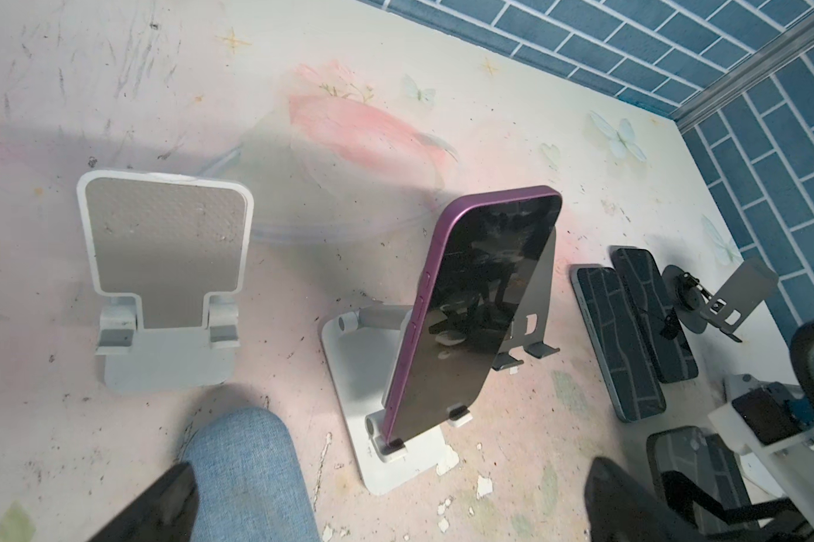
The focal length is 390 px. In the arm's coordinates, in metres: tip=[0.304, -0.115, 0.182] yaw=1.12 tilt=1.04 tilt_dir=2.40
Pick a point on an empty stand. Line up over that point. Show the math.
Empty stand: at (167, 255)
Spot straight below the gripper: (264, 482)
Error right in the image ~ -0.068 m
Error up in the image ~ 0.089 m
Image right, in the arm's axes = (cos(yaw), sin(yaw)) = (cos(1.12), sin(1.12)) = (0.436, 0.900)
Image up, in the arm's axes = (-sin(yaw), cos(yaw)) = (-0.900, 0.436)
Move = error right * image right + error up * image up = -0.068 * (0.436, 0.900) + 0.089 * (-0.900, 0.436) = (-0.110, -0.022) m
Goal = tip + move = (0.304, -0.115) + (-0.110, -0.022) = (0.194, -0.137) m
Distance to move = sqrt((-0.110)**2 + (-0.022)**2) = 0.112 m
Lined up before the move (within 0.02 m)? 0.112 >= 0.02, so no
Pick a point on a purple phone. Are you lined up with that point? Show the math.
Purple phone: at (474, 310)
Spot straight below the gripper: (264, 482)
Error right in the image ~ 0.070 m
Error up in the image ~ 0.066 m
Image right, in the arm's axes = (cos(yaw), sin(yaw)) = (cos(1.12), sin(1.12)) = (0.436, 0.900)
Image up, in the arm's axes = (-sin(yaw), cos(yaw)) = (-0.900, 0.436)
Move = error right * image right + error up * image up = 0.070 * (0.436, 0.900) + 0.066 * (-0.900, 0.436) = (-0.029, 0.092) m
Goal = tip + move = (0.304, -0.115) + (-0.029, 0.092) = (0.275, -0.023) m
Distance to move = sqrt((-0.029)**2 + 0.092**2) = 0.096 m
Lined up (within 0.02 m)? 0.096 >= 0.02, so no
